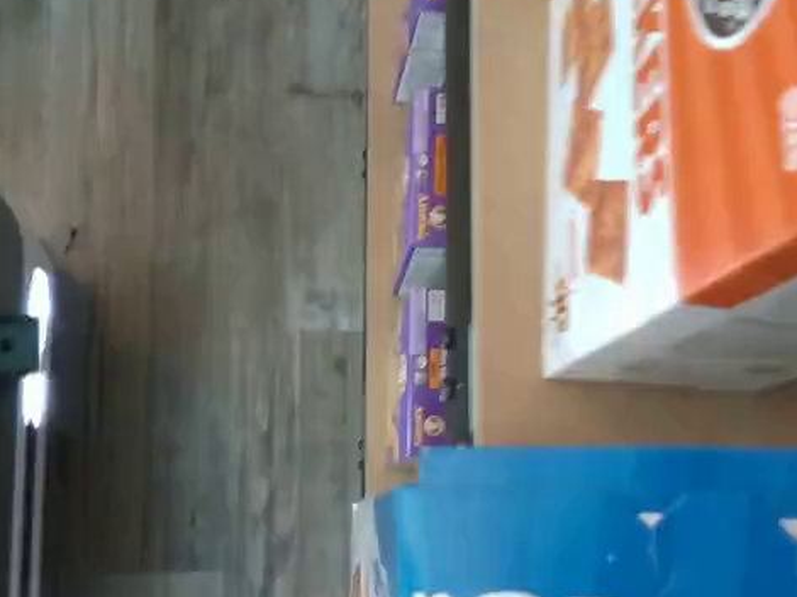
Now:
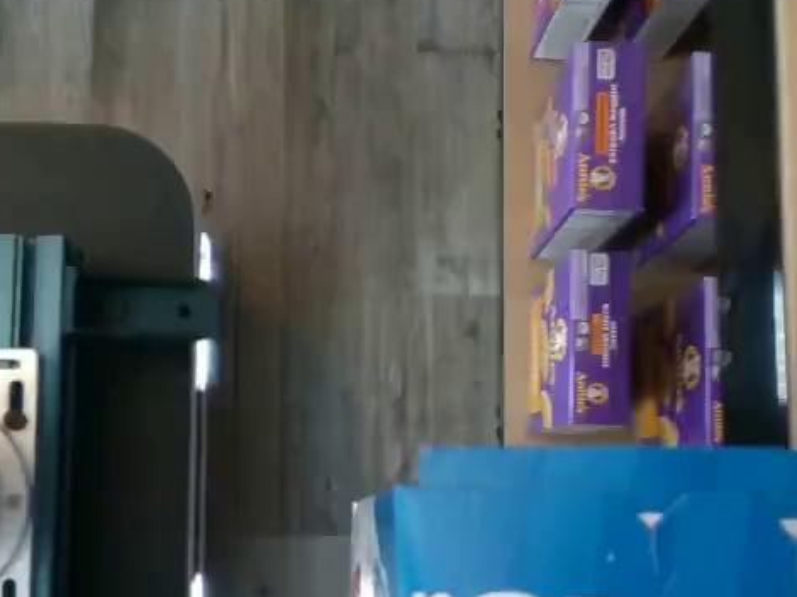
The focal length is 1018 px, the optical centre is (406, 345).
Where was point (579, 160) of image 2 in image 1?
[418, 200]
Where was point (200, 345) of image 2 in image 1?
[30, 379]
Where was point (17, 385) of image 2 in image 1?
out of view
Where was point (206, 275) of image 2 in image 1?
[37, 310]
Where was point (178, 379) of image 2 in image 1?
[1, 413]
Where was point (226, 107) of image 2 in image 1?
[95, 145]
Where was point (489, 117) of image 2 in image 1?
[356, 158]
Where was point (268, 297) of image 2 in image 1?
[135, 333]
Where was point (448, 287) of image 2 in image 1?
[316, 323]
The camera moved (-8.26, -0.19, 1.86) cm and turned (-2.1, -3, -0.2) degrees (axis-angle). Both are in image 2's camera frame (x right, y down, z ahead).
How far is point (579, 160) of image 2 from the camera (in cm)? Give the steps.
In image 1: (418, 200)
Lens distortion: small
Corrected for the turn = (418, 200) rotated by (2.1, 3, 0.2) degrees = (472, 162)
Disparity in x = 472 - 579 = -107 px
Pixels from centre = 472 - 406 = 66 px
Depth = (focal length * move right - pixels from centre * move ahead) / disparity = (1018 * (-8.26) - 66 * 1.86) / (-107) = (-8408.68 - 122.76) / (-107) = -8531.44 / (-107) = 79.7 cm
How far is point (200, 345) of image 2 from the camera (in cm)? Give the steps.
In image 1: (30, 379)
Lens distortion: small
Corrected for the turn = (30, 379) rotated by (2.1, 3, 0.2) degrees = (90, 340)
Disparity in x = 90 - 200 = -110 px
Pixels from centre = 90 - 406 = -316 px
Depth = (focal length * move right - pixels from centre * move ahead) / disparity = (1018 * (-8.26) - (-316) * 1.86) / (-110) = (-8408.68 - (-587.76)) / (-110) = -7820.92 / (-110) = 71.1 cm
